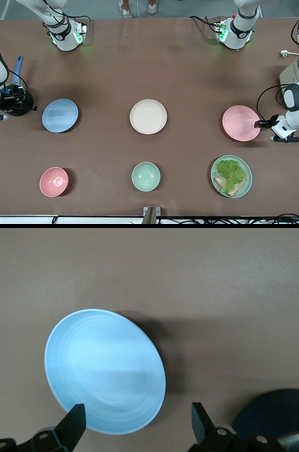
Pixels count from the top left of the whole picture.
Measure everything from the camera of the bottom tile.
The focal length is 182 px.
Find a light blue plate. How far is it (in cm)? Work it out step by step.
Location: (105, 370)
Endpoints: (51, 331), (158, 410)
Apparent span = √((158 − 51)² + (410 − 331)²) = 133 px
Physical span ≈ 19.6 cm
Depth = focal length × physical span ÷ apparent span = 182 × 19.6 ÷ 133 = 26.8 cm
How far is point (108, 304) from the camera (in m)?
0.271
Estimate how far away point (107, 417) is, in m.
0.296
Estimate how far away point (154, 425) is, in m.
0.284
